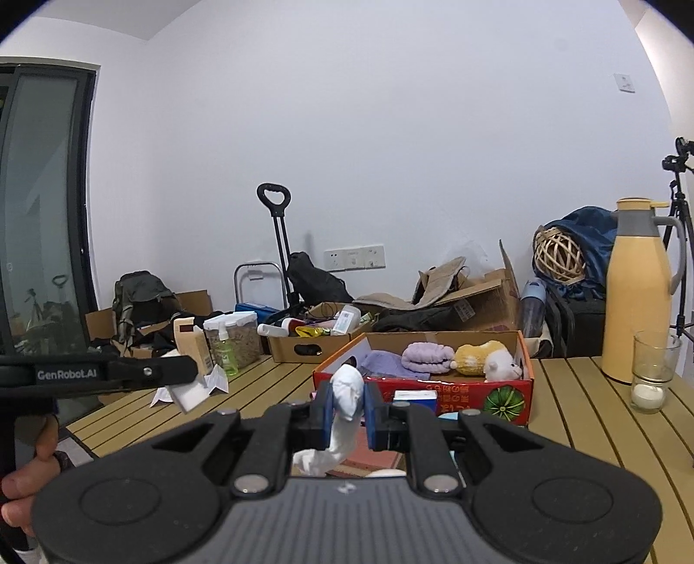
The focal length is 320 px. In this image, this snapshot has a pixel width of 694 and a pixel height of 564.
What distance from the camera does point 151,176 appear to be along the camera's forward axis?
1.588 m

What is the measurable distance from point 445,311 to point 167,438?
67.1 centimetres

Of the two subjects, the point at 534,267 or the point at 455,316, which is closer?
the point at 455,316

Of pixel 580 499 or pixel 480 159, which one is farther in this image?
pixel 480 159

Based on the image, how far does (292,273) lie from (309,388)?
60.6cm

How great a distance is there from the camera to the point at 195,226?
60.27 inches

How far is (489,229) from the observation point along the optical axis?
1.046 m

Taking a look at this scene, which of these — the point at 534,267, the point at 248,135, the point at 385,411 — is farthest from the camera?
the point at 248,135

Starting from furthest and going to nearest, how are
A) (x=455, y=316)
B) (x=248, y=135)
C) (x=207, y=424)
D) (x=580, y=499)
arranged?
(x=248, y=135), (x=455, y=316), (x=207, y=424), (x=580, y=499)

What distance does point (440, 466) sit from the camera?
62 mm

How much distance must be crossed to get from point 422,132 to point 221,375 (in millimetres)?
1055

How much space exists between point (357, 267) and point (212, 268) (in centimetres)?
78.6

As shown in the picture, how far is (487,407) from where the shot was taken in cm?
38.1

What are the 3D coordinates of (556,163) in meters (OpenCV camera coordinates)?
(0.745, -0.540, 0.885)

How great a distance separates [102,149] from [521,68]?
88.16 inches

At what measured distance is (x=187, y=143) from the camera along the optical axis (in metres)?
1.441

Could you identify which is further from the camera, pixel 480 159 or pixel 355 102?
pixel 355 102

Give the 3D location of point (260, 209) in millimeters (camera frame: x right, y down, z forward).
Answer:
(-394, -475, 1373)

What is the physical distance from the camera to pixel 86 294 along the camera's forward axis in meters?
1.429

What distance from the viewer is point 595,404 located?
1.191 ft

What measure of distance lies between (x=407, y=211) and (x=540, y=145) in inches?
22.87

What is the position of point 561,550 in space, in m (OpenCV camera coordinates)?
(0.033, 0.036, 0.031)

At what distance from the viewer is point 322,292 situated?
1.093 meters
